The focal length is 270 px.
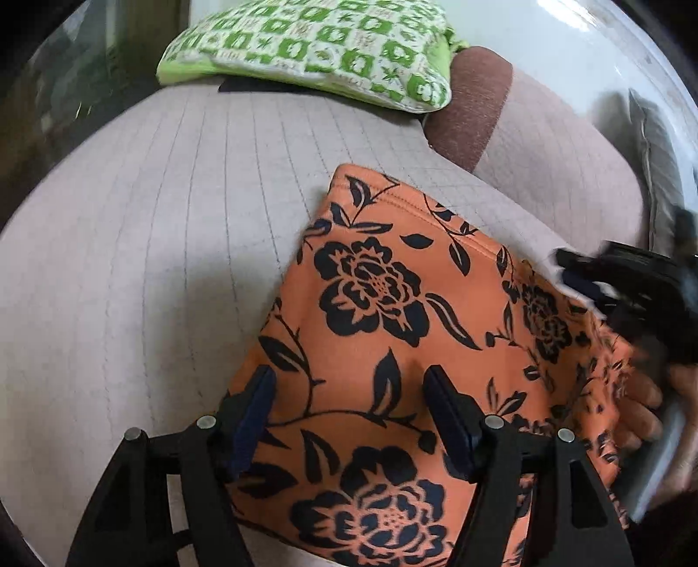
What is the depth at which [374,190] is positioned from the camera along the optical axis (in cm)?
19.6

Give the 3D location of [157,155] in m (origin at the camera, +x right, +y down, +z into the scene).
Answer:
(-0.215, -0.163, 0.214)

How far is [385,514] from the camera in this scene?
0.317 feet

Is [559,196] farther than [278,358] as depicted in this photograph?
Yes

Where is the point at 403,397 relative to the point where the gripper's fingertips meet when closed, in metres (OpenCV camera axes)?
(0.030, 0.018, 0.001)

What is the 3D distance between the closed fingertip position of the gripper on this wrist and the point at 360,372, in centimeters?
1.0

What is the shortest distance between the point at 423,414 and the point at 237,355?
10.9cm

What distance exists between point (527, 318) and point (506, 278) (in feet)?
0.137

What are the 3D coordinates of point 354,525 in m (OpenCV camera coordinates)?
(0.004, 0.106, 0.090)

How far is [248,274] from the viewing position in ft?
0.559

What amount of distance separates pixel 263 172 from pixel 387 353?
0.645ft

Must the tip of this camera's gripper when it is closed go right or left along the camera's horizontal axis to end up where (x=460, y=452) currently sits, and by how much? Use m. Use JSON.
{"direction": "right", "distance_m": 0.038}

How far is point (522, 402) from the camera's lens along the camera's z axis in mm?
155

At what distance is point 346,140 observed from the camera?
0.924ft

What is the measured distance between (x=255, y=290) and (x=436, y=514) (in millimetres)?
174

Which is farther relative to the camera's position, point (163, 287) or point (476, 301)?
point (476, 301)

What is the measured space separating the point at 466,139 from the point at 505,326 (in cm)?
32.4

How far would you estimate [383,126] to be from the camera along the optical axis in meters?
0.327

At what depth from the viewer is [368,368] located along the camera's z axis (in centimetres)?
13.7

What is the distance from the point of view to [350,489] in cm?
10.0

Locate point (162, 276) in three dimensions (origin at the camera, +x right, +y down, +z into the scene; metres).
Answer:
(-0.128, -0.015, 0.153)

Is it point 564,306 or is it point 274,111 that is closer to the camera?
point 564,306

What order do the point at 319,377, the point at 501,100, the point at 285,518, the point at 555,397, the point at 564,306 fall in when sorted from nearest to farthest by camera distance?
the point at 285,518
the point at 319,377
the point at 555,397
the point at 564,306
the point at 501,100

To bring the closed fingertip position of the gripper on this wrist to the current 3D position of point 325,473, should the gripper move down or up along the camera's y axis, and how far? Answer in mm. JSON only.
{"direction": "down", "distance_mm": 46}

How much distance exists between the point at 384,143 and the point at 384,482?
0.351 m

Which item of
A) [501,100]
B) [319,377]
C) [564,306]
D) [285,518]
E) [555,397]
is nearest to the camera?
[285,518]

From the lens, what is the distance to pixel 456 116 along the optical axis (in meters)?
0.327
